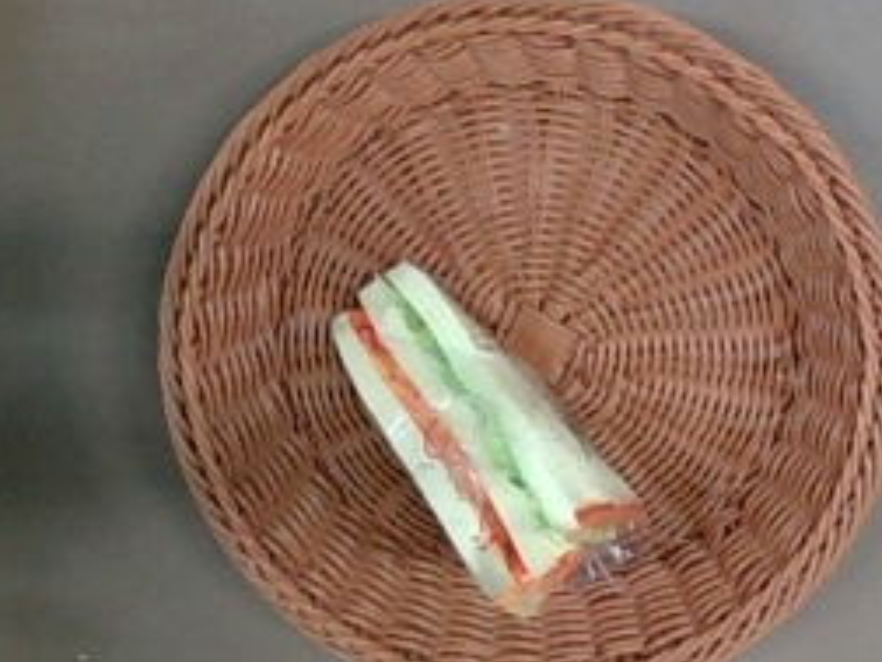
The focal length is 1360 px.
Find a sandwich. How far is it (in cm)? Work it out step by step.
Pixel: (523, 499)
Edge pixels: (414, 477), (541, 384)
Apparent size = √((541 - 414)² + (477 - 384)²) = 157 px
Physical size ≈ 6.1 cm
Depth = focal length × physical size / apparent size = 1360 × 6.1 / 157 = 52.8 cm
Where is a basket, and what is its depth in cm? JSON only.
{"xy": [631, 204], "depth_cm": 55.8}
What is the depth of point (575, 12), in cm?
50.5
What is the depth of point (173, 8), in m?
0.560
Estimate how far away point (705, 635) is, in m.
0.562
